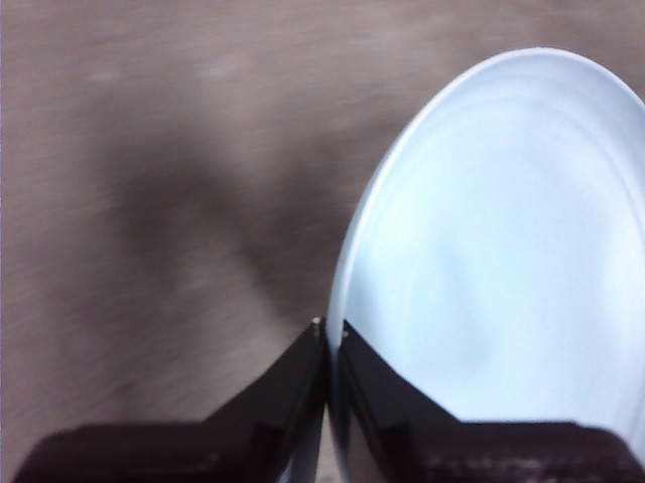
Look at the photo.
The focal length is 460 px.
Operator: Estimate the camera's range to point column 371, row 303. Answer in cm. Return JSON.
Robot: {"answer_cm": 15.1}
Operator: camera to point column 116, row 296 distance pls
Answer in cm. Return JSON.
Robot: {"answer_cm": 27.0}
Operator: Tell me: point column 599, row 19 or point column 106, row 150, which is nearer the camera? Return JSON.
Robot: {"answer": "point column 106, row 150"}
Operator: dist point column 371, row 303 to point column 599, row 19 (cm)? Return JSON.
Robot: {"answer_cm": 40.8}
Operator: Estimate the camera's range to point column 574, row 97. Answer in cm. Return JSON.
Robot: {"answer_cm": 18.4}
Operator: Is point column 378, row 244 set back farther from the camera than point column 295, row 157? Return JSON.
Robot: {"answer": false}
